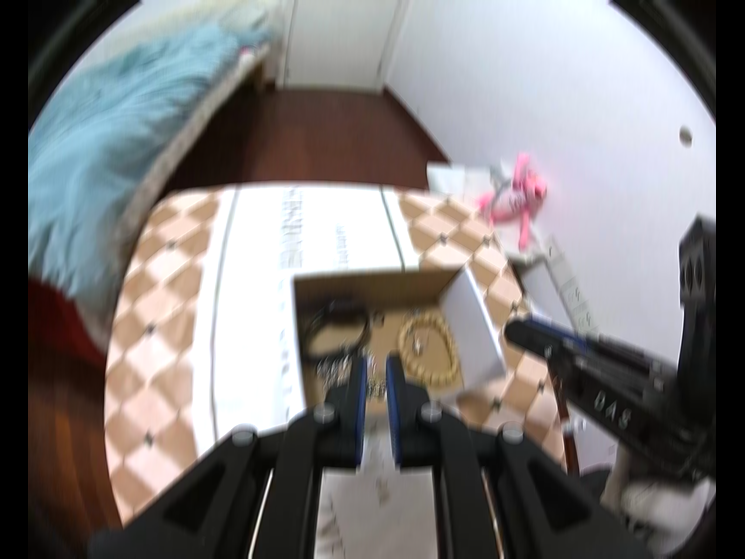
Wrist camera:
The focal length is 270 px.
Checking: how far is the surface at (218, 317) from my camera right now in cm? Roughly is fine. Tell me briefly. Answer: Roughly 24 cm from the viewpoint.
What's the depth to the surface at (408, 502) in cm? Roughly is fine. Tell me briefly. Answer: About 19 cm from the camera.
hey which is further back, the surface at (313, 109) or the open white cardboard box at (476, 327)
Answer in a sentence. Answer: The surface at (313, 109) is further.
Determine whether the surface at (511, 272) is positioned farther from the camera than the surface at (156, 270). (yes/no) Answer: Yes.
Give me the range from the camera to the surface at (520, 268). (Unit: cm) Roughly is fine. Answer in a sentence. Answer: The depth is 90 cm.
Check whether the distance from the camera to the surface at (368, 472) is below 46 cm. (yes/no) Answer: Yes.
